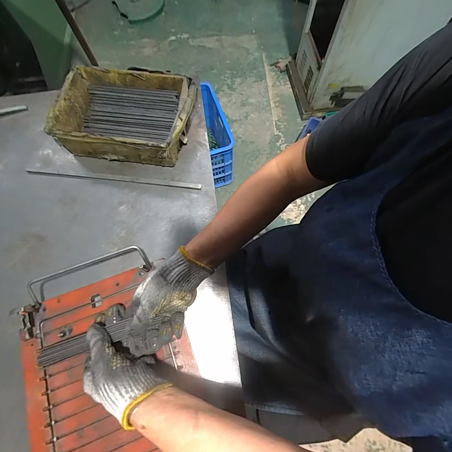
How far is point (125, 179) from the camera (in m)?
0.48
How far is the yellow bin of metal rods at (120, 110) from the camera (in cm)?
49.2
